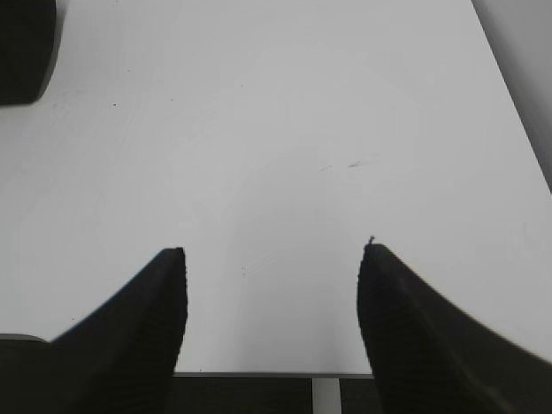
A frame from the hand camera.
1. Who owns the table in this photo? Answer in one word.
Unknown
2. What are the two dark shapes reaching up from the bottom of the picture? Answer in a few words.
The gripper's fingers
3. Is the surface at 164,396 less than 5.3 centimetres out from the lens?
No
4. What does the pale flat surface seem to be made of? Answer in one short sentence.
It seems to be a smooth painted or laminated board, though the exact material is hard to tell.
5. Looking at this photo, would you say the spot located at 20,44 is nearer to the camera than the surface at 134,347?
No
